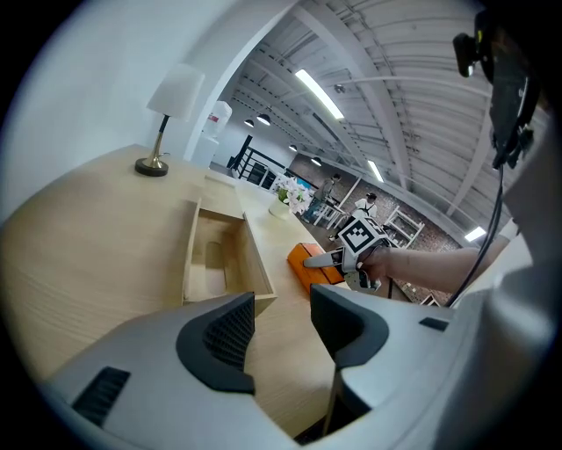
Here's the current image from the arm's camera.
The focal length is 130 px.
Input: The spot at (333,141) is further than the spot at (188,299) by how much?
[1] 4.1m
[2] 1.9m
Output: [1]
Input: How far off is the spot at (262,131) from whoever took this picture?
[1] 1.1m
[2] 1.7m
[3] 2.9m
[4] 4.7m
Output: [4]
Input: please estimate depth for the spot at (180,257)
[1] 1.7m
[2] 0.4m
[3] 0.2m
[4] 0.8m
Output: [3]
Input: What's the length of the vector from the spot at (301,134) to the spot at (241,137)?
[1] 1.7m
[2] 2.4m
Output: [2]
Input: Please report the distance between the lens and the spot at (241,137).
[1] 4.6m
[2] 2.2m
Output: [1]
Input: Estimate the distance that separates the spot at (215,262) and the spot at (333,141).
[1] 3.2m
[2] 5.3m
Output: [2]
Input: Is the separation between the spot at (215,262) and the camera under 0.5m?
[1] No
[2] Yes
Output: [2]
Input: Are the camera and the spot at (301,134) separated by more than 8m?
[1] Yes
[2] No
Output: [2]
